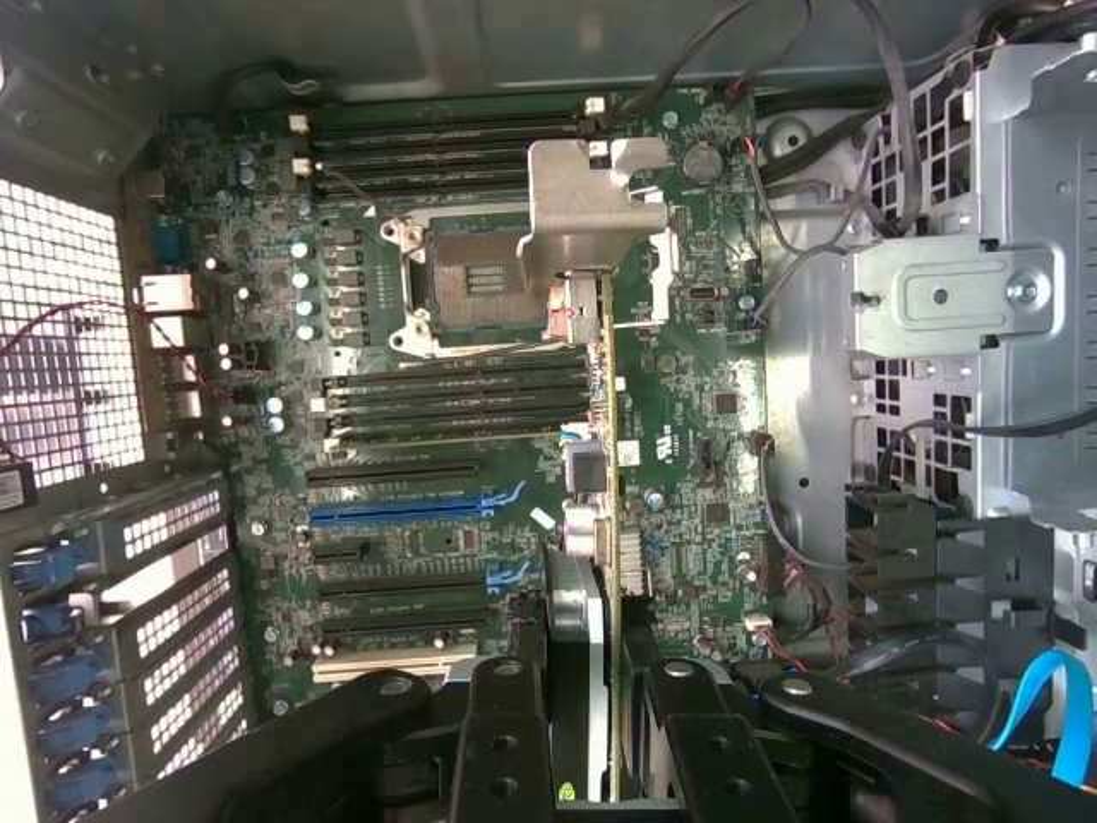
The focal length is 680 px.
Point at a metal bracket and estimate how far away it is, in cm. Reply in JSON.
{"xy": [931, 295], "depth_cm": 27.4}
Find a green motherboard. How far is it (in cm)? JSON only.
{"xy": [451, 444], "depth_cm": 35.3}
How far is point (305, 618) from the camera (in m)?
0.361
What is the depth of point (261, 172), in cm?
33.7
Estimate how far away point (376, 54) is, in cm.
29.5
